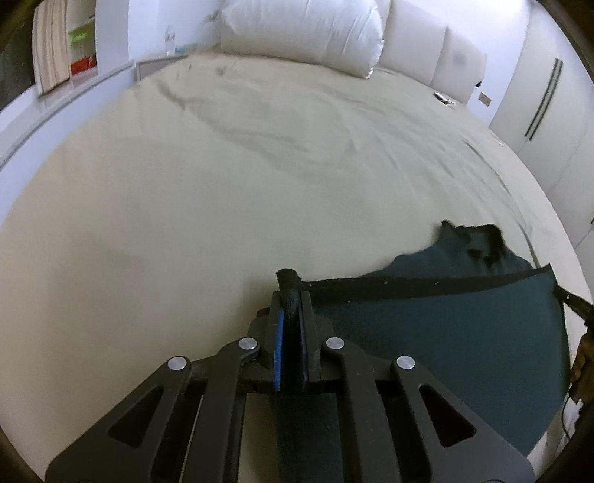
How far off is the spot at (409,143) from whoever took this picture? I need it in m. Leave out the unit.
0.352
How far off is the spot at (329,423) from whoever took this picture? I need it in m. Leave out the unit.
0.105
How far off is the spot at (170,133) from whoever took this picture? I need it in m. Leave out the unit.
0.244
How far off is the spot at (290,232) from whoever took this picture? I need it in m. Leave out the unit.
0.186
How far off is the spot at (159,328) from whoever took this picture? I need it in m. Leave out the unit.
0.122
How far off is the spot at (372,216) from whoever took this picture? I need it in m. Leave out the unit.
0.215
